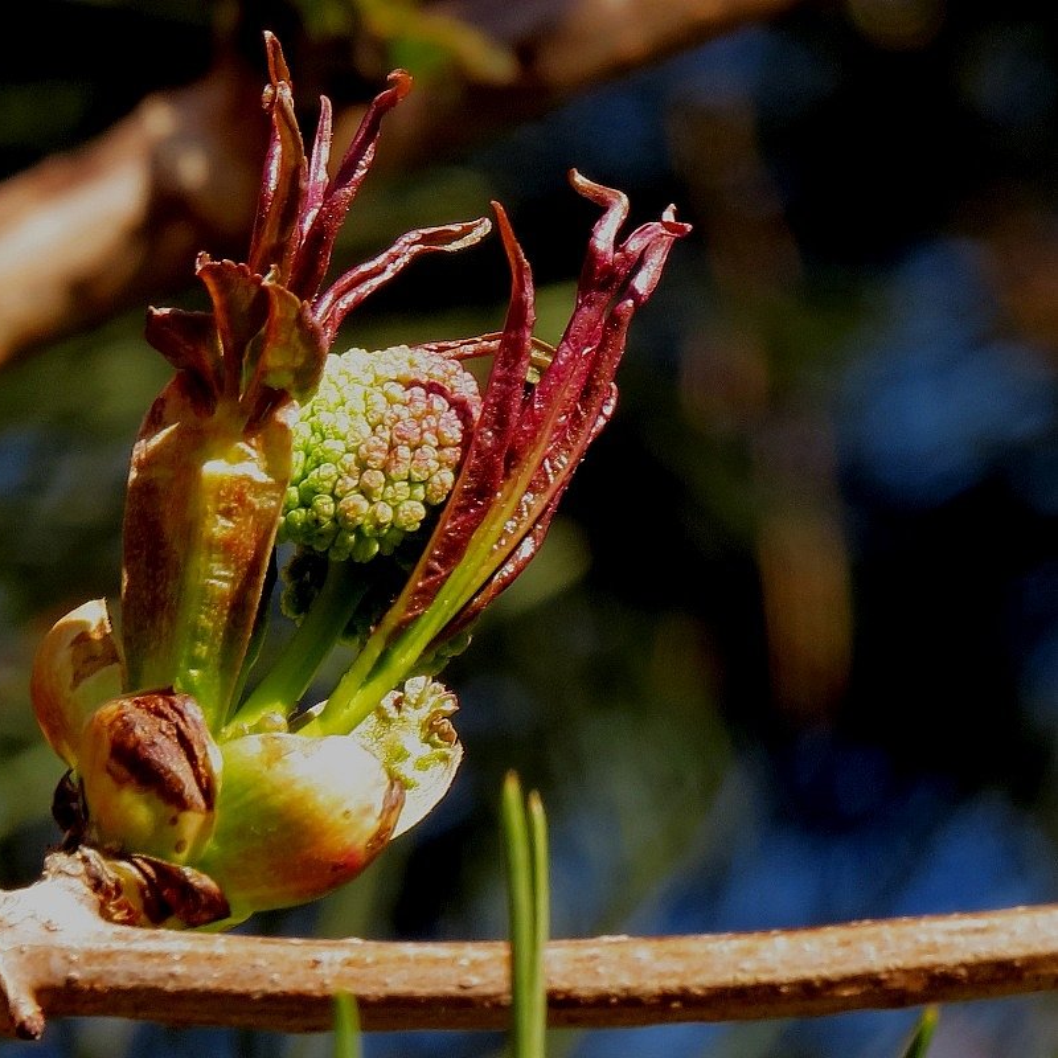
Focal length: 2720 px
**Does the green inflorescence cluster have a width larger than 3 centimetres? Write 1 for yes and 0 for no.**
0

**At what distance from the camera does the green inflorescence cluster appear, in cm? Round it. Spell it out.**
Fifteen centimetres

